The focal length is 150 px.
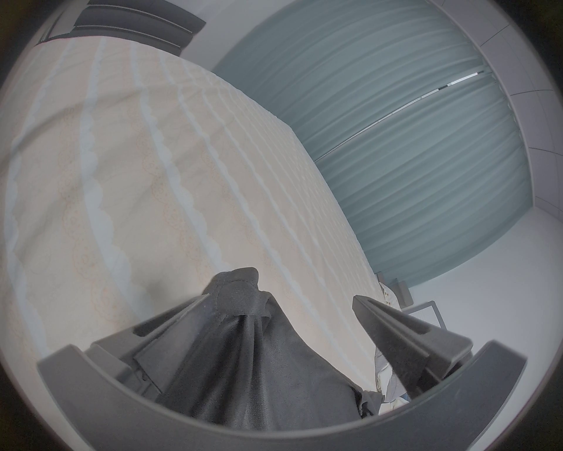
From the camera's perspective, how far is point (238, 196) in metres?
0.196

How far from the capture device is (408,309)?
3.592 ft

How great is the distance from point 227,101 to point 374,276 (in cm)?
128.2

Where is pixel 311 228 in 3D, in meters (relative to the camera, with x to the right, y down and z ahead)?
(0.072, 0.007, 0.353)

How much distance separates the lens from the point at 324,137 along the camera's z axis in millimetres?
1140

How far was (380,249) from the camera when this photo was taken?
4.277ft

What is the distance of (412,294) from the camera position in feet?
4.031

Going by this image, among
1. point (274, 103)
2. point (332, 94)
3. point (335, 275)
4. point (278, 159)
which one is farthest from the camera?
point (274, 103)

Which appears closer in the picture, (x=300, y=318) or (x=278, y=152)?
(x=300, y=318)

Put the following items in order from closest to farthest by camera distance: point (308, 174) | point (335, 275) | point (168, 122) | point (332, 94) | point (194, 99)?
1. point (168, 122)
2. point (194, 99)
3. point (335, 275)
4. point (308, 174)
5. point (332, 94)

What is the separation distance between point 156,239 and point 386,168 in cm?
143.9

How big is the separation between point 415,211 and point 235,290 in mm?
1561

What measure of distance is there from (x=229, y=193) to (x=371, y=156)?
4.268 feet

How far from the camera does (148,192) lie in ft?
0.334

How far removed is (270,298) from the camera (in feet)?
0.502

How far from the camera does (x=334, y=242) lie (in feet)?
1.534

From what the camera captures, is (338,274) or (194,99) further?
(338,274)

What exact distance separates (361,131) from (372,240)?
3.192 feet

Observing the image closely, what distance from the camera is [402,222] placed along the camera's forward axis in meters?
1.146

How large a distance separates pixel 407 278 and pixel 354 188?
1210 mm

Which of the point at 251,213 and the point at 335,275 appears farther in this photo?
the point at 335,275

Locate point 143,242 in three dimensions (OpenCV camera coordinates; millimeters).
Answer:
(-100, 13, 87)

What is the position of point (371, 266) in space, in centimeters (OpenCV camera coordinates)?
(92.7, 42.1, 139.7)
